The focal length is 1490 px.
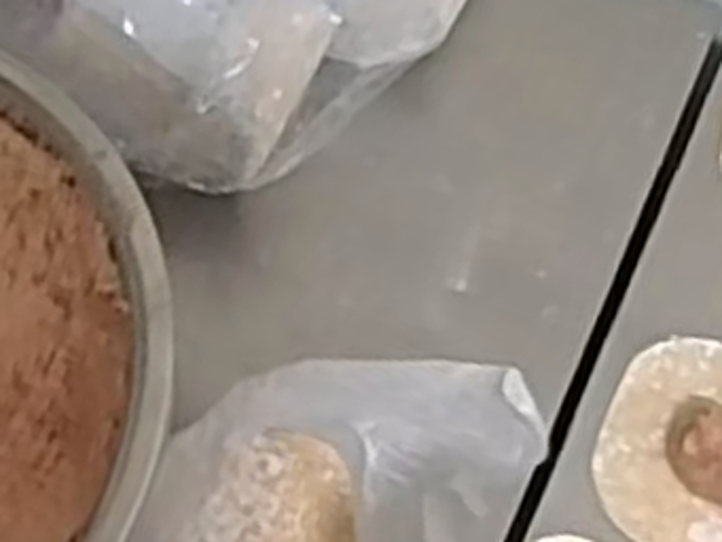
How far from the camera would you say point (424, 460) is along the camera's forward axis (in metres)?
0.522

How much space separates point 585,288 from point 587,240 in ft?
0.076

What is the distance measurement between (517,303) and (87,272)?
0.651 ft

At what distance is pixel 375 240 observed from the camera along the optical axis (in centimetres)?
63.6

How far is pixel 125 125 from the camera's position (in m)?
0.577

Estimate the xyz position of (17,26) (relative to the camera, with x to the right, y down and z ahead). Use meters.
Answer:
(-0.134, -0.096, 0.576)

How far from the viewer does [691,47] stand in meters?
0.674

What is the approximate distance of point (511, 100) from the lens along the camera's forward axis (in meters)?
0.667

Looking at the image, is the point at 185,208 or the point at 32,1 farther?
the point at 185,208

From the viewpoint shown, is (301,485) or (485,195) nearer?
(301,485)

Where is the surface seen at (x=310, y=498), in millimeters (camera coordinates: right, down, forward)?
(-19, 83, 549)

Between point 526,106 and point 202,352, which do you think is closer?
point 202,352

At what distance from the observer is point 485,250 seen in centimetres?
63.3

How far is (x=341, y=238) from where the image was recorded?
0.636 meters

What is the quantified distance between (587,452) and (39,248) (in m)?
0.226

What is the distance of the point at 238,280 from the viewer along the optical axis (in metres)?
0.619

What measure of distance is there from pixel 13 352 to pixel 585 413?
22.7 centimetres

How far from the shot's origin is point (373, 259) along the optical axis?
0.632m

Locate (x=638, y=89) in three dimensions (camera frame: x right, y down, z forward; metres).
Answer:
(0.123, -0.081, 0.666)

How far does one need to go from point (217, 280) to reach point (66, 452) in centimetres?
15.5

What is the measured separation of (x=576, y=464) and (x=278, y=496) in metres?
0.117
